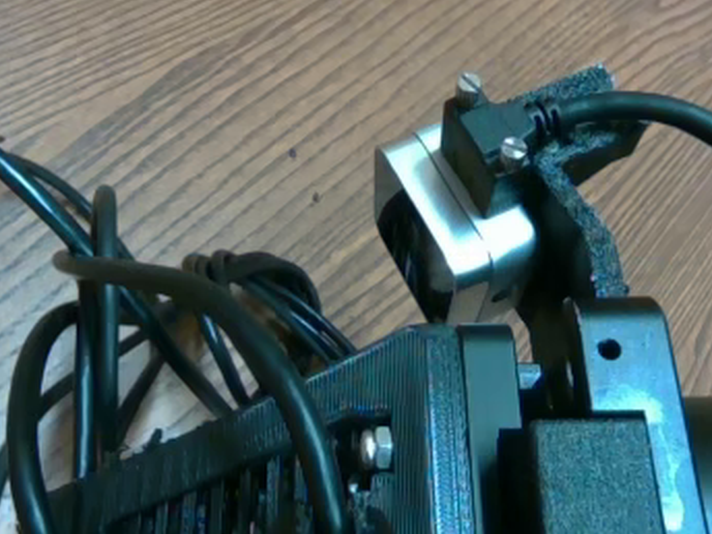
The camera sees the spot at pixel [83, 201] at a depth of 28 cm.
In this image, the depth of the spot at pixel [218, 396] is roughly 26 cm.
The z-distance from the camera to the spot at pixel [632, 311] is 10 cm.
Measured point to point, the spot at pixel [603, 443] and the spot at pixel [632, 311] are 2 cm apart.
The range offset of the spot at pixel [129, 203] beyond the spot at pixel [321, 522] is 20 cm.
